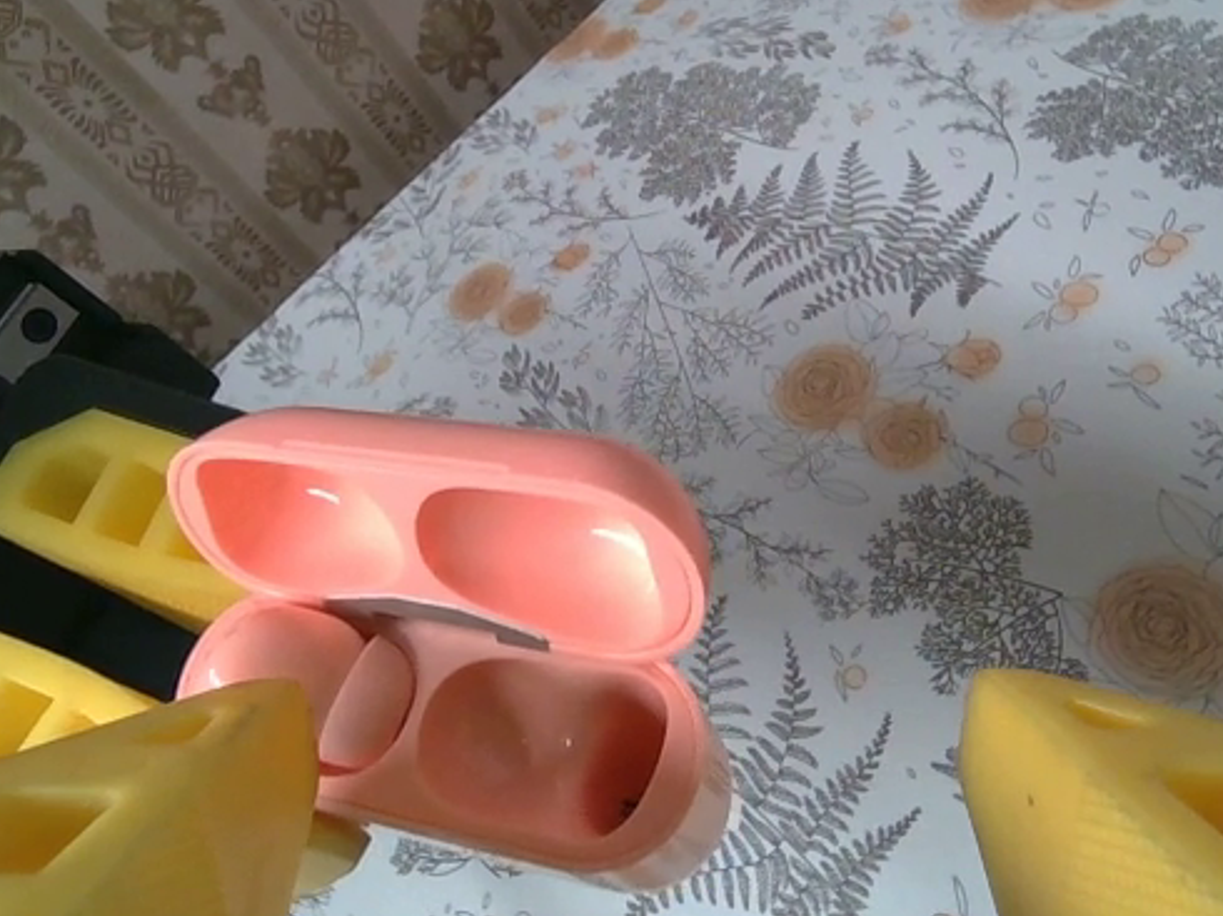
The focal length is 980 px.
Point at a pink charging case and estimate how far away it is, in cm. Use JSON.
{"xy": [477, 592], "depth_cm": 9.7}
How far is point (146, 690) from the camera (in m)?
0.150
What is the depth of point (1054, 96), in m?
0.424
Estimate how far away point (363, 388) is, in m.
0.523
